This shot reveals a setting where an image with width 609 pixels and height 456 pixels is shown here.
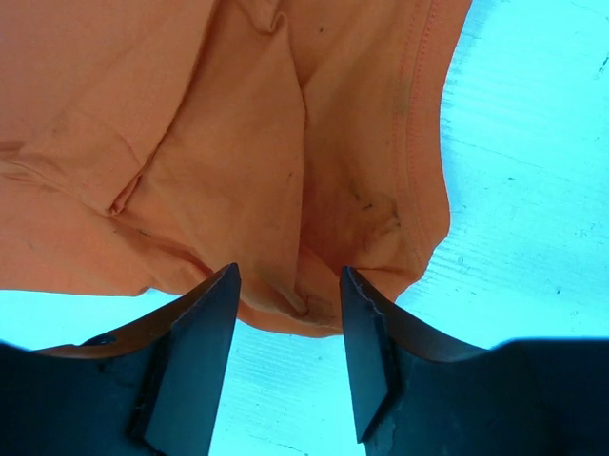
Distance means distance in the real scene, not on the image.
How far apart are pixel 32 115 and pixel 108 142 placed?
2.13 inches

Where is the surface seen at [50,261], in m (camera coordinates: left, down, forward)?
(0.159, 0.018, 0.231)

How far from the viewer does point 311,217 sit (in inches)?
7.76

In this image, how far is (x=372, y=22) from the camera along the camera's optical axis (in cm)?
16.4

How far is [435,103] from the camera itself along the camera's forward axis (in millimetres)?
171

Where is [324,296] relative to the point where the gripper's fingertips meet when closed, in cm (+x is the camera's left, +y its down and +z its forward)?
(-1.5, 1.4, 2.8)

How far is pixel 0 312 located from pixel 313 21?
27.9 centimetres

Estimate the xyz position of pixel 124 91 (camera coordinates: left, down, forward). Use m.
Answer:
(0.093, -0.073, 0.190)

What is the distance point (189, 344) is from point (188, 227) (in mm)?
118

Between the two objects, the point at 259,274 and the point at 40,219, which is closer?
the point at 259,274

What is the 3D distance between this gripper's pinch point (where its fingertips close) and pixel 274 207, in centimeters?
4.5

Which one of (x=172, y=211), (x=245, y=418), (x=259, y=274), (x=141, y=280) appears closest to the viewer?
(x=259, y=274)

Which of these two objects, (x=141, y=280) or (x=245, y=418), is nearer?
(x=141, y=280)

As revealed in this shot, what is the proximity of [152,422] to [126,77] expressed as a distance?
0.179 m

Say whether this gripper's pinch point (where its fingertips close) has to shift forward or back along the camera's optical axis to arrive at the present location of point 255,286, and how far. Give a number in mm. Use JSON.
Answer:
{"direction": "forward", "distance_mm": 27}

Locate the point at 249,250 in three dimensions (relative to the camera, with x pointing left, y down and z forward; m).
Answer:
(0.026, 0.008, 0.180)

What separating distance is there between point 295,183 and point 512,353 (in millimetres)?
153

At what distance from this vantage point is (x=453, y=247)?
0.198 meters

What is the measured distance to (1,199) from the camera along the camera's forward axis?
0.223 m

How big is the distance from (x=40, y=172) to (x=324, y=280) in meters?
0.166

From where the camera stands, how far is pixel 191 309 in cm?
9.8

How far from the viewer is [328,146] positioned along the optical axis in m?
0.185

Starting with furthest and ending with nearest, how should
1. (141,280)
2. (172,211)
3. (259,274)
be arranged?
1. (141,280)
2. (172,211)
3. (259,274)

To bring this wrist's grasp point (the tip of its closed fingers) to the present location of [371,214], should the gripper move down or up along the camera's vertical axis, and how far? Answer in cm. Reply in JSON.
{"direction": "up", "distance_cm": 2.6}

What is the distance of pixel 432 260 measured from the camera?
0.202m

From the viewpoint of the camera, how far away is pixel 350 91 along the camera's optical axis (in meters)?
0.175
